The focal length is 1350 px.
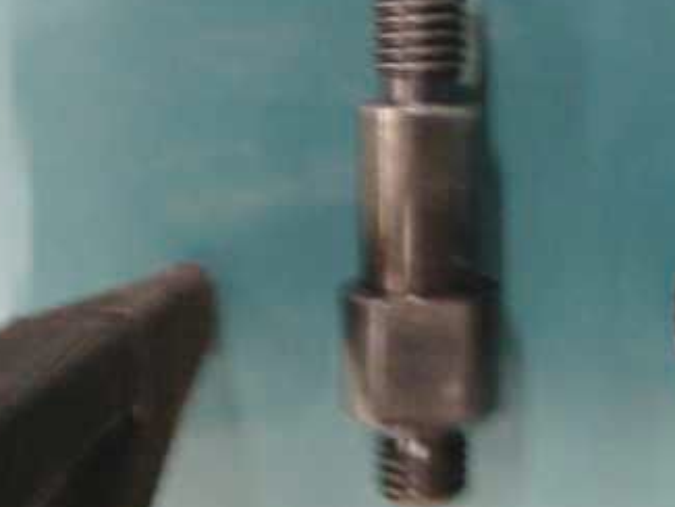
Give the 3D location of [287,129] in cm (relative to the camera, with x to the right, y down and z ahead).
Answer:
(-0.6, -1.5, 16.5)

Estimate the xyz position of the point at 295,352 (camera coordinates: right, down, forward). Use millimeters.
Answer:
(-5, 12, 171)

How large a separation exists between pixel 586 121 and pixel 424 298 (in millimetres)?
31

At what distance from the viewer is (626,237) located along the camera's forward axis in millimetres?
167

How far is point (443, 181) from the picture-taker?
0.506ft

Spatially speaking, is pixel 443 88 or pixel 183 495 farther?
pixel 183 495

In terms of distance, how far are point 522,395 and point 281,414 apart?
0.03 m

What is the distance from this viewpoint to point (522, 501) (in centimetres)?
17.5

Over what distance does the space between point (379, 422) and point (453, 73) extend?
0.04 meters

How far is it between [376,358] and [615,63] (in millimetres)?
46

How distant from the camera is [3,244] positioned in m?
0.17

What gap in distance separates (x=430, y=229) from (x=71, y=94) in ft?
0.15

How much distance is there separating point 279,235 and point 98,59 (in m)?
0.03

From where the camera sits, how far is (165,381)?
0.492ft

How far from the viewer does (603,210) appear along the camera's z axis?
0.17 m

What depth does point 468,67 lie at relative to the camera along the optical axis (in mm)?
159

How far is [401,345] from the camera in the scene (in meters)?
0.15

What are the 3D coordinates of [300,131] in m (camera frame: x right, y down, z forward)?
(-0.004, -0.015, 0.165)

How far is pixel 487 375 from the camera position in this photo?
158 millimetres
